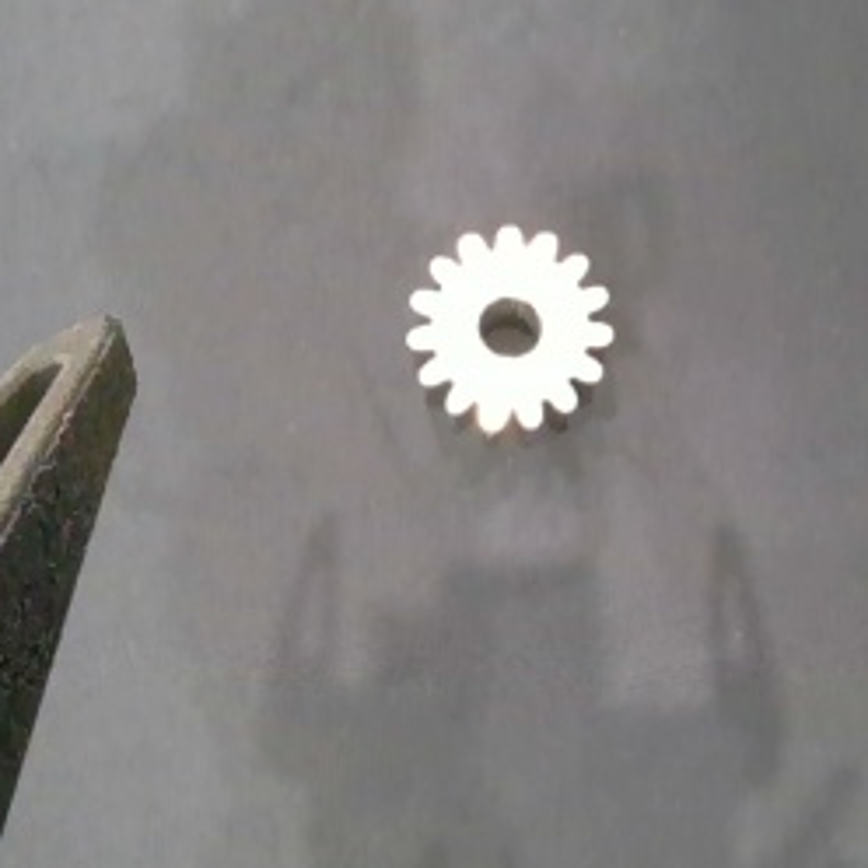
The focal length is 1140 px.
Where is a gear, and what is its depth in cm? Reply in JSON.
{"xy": [516, 334], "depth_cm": 30.1}
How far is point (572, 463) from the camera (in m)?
0.306
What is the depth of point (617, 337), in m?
0.310
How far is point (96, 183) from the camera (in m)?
0.314
